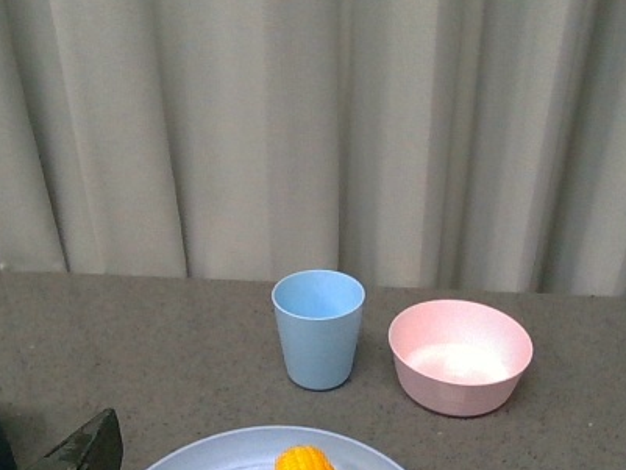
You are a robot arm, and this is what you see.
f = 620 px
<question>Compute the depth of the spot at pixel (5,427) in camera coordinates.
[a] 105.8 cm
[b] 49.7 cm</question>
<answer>[b] 49.7 cm</answer>
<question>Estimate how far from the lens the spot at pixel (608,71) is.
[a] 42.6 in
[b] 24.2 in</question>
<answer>[b] 24.2 in</answer>
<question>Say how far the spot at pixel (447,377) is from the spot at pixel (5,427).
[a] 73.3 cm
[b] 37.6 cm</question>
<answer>[b] 37.6 cm</answer>
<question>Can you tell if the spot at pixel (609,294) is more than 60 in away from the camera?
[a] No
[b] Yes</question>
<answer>[a] No</answer>
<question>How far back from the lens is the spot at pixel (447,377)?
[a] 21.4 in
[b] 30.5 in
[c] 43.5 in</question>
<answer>[a] 21.4 in</answer>
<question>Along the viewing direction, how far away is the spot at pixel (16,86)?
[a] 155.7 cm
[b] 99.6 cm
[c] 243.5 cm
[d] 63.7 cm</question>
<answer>[d] 63.7 cm</answer>
